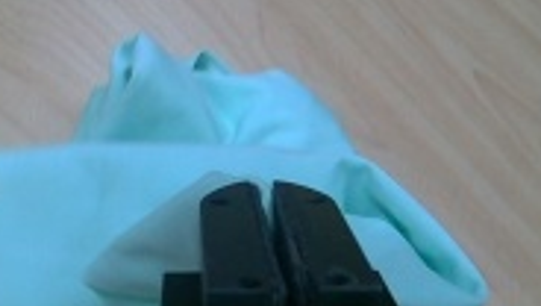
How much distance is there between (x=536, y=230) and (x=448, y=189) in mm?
35

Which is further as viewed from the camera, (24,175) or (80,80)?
(80,80)

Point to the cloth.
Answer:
(198, 204)

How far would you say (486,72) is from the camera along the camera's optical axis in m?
0.28

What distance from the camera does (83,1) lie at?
0.822ft

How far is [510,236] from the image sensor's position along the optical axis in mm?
241

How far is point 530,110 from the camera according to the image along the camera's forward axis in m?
0.28

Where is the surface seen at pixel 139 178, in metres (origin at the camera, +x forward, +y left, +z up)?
(0.174, 0.036, -0.007)

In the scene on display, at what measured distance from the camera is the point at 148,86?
184 millimetres

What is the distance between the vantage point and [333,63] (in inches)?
10.40

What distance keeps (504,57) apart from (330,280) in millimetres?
232

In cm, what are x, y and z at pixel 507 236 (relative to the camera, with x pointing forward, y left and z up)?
(24.1, -8.5, -3.1)

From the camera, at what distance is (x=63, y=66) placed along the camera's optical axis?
233 millimetres

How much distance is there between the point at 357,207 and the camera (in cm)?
17.2

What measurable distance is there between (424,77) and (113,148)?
0.476 feet

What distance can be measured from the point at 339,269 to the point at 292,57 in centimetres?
18.5

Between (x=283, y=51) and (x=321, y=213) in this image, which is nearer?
(x=321, y=213)
